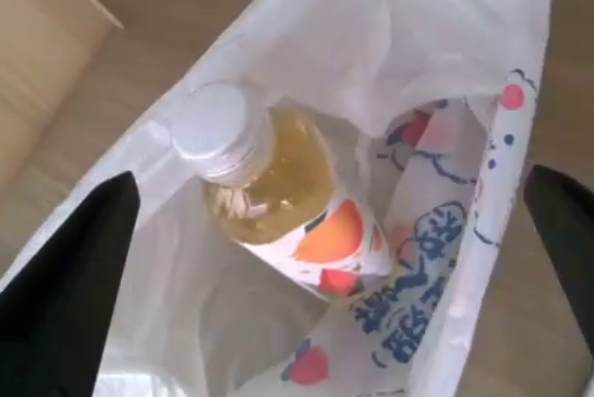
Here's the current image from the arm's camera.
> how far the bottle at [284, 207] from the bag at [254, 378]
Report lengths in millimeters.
It comes to 150 millimeters.
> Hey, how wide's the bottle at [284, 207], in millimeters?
60 millimeters or so.
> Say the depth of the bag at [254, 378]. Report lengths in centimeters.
It's about 32 centimeters away.
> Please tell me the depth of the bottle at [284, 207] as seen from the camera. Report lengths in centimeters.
About 22 centimeters.
